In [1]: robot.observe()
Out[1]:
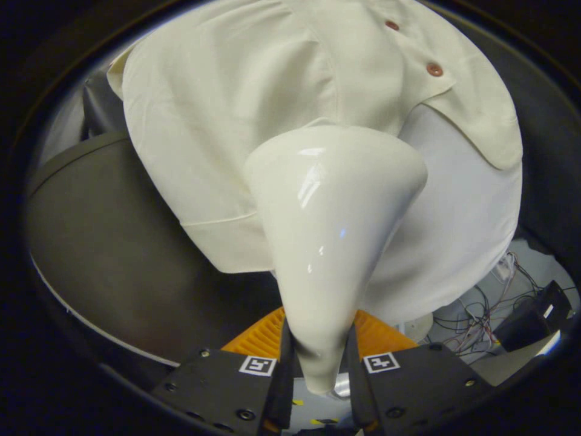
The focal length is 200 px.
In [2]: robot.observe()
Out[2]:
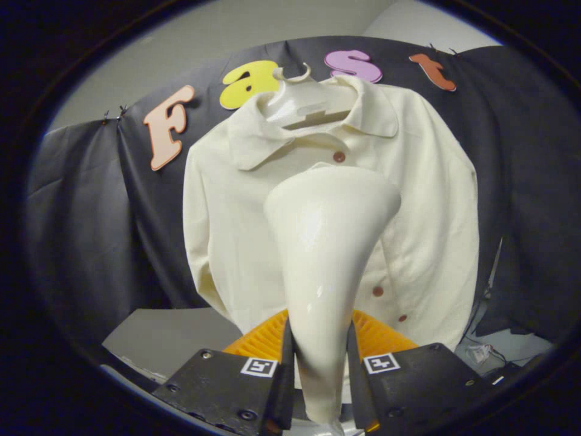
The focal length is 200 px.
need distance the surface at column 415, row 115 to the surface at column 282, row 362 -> 33.8 cm
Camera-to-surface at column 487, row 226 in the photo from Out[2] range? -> 45.0 cm
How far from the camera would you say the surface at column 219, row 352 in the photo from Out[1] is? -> 6.6 cm
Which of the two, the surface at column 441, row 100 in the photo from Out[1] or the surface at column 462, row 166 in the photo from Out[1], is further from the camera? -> the surface at column 462, row 166 in the photo from Out[1]
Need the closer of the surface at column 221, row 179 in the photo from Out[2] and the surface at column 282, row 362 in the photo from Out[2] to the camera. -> the surface at column 282, row 362 in the photo from Out[2]
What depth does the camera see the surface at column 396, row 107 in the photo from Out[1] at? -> 12.4 cm
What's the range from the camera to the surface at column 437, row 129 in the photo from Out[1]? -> 13.0 cm
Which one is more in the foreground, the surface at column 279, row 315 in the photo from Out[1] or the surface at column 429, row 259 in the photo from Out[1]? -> the surface at column 279, row 315 in the photo from Out[1]
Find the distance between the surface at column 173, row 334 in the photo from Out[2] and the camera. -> 46.2 cm
